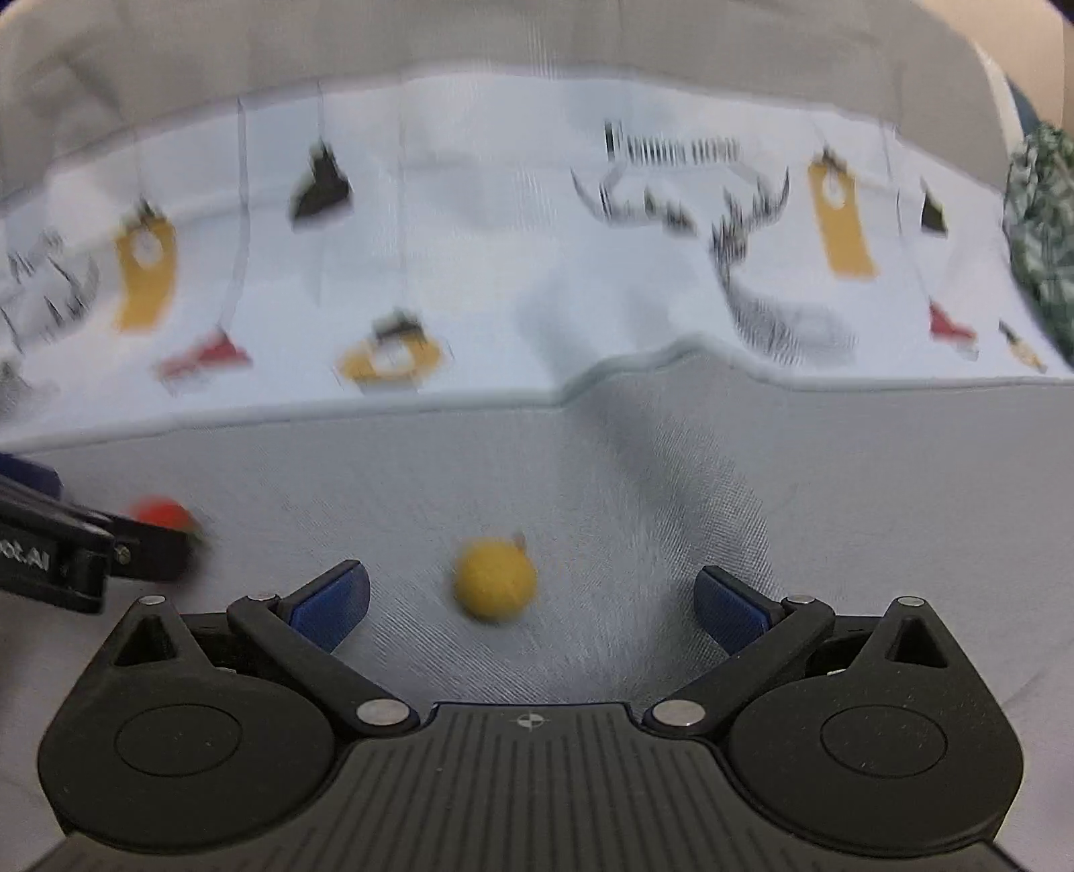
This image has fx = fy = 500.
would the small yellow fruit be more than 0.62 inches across yes
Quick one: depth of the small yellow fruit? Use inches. 5.9
